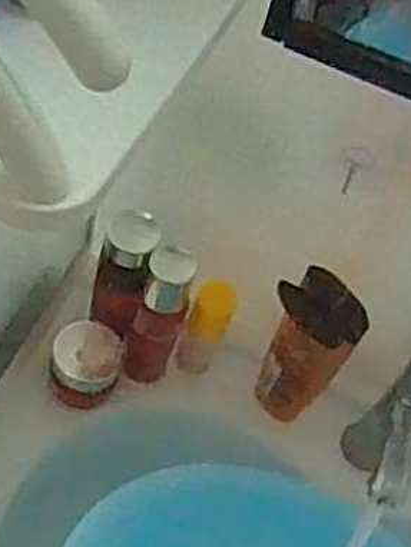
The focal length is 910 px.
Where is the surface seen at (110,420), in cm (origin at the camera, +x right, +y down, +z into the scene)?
(-8.5, 13.3, 80.9)

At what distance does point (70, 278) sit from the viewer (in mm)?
842

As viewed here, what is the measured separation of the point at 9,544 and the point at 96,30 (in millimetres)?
607

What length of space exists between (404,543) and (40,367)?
14.18 inches

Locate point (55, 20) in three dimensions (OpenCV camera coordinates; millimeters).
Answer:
(-36, -60, 219)

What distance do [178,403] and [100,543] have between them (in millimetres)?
207

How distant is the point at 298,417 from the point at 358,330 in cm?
19.3

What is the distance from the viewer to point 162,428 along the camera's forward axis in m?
0.83

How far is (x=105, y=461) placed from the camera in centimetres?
80.1

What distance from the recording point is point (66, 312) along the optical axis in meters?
0.82

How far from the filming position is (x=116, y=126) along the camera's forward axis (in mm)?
296

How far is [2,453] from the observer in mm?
760

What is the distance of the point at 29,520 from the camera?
0.76 metres

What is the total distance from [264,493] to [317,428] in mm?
147

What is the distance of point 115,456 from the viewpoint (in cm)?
80.7

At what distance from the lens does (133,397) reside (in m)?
0.82

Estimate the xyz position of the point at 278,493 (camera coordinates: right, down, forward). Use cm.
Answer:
(5.9, 17.7, 72.4)

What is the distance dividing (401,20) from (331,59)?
408 millimetres
